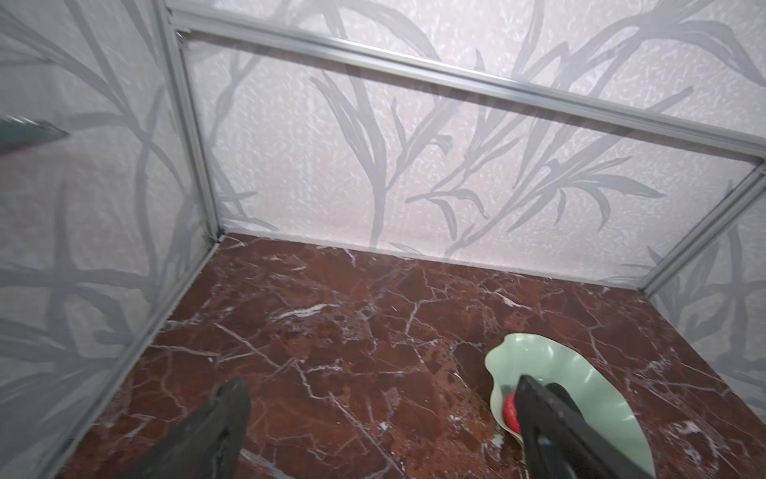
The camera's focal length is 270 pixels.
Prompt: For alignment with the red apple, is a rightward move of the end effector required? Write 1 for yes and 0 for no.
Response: 1

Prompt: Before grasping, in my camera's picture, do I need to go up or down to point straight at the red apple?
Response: down

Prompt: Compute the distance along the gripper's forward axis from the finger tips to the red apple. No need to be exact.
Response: 7 inches

